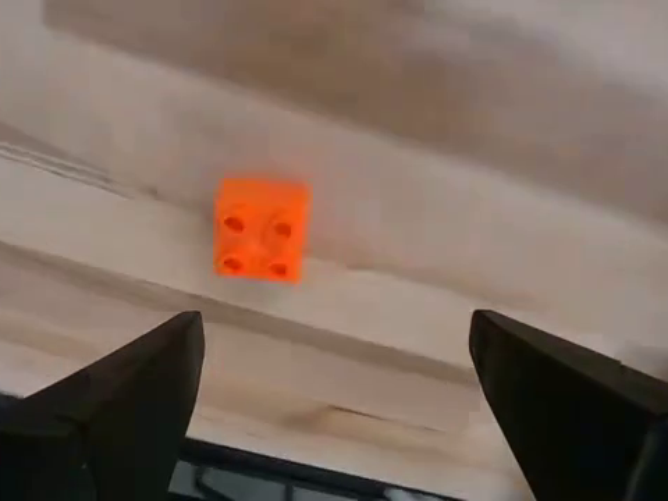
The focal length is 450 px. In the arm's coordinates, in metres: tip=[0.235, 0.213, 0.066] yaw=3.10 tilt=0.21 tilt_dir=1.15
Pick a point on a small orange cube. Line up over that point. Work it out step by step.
Small orange cube: at (260, 227)
Going straight down, the gripper lands at: (344, 207)
Gap right in the image ~ -0.027 m
Gap up in the image ~ 0.003 m
Image right, in the arm's axes = (cos(yaw), sin(yaw)) = (cos(3.10), sin(3.10)) = (-0.999, 0.042)
Image up, in the arm's axes = (-sin(yaw), cos(yaw)) = (-0.042, -0.999)
Move = gap right * image right + gap up * image up = -0.027 * (-0.999, 0.042) + 0.003 * (-0.042, -0.999) = (0.027, -0.004) m
New position = tip + move = (0.235, 0.213) + (0.027, -0.004) = (0.262, 0.209) m
Length of the move = sqrt(0.027**2 + (-0.004)**2) = 0.027 m
Lined up before moving (within 0.02 m)? 0.027 >= 0.02, so no
